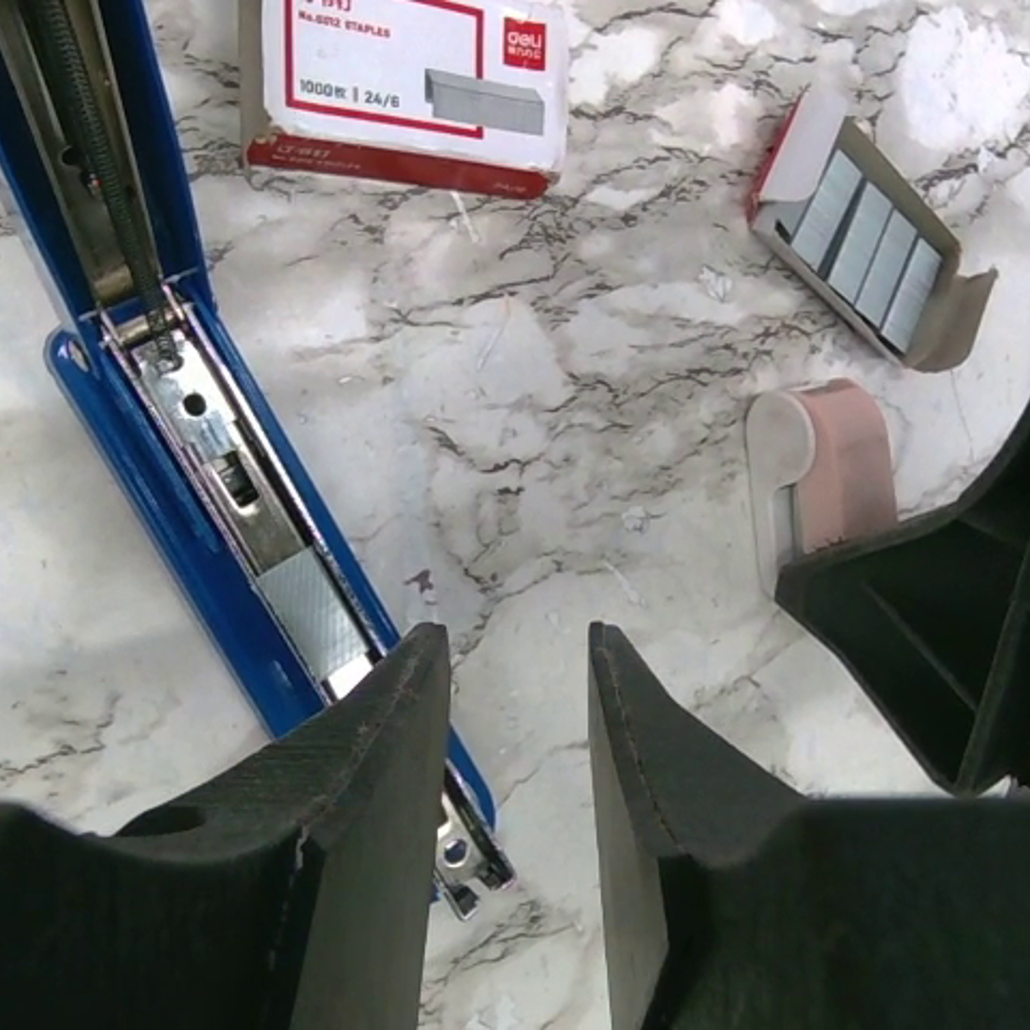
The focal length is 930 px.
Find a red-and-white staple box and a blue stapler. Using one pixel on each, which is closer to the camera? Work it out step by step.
Red-and-white staple box: at (413, 74), depth ≈ 19.1 cm
Blue stapler: at (207, 496), depth ≈ 16.8 cm
Comparison: 16.8 < 19.1
Closer to the camera: blue stapler
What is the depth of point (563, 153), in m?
0.209
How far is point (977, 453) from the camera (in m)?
0.320
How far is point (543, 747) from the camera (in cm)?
24.4
